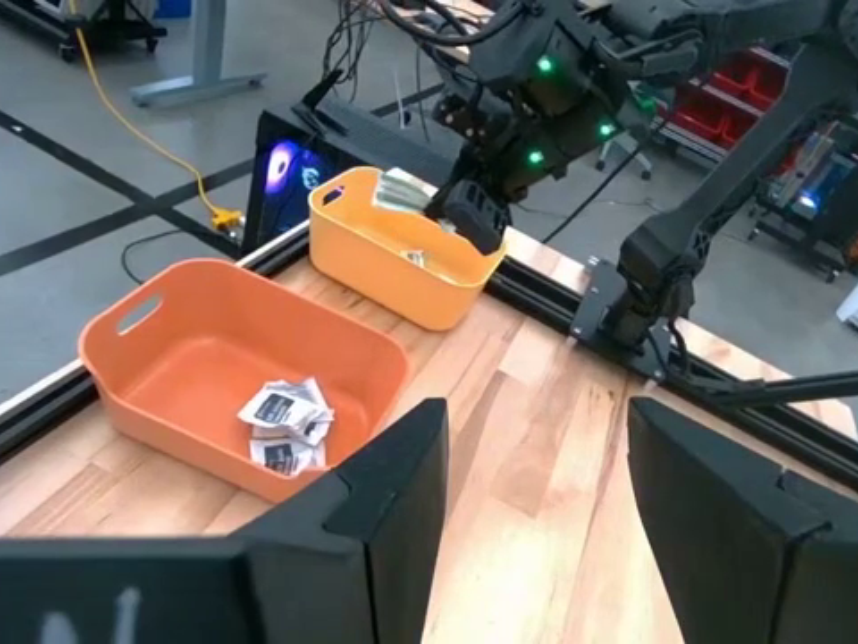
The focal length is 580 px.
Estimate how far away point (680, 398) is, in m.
0.690
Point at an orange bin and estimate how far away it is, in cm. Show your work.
Location: (208, 333)
Opposite edges: (195, 464), (276, 285)
Size in pixels = √((276 - 195)² + (464 - 285)²) = 196 px
Physical size ≈ 15.2 cm
Depth = focal length · physical size / size in pixels = 580 · 15.2 / 196 = 45.0 cm
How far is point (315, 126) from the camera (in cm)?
124.9
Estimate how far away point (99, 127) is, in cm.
210.0
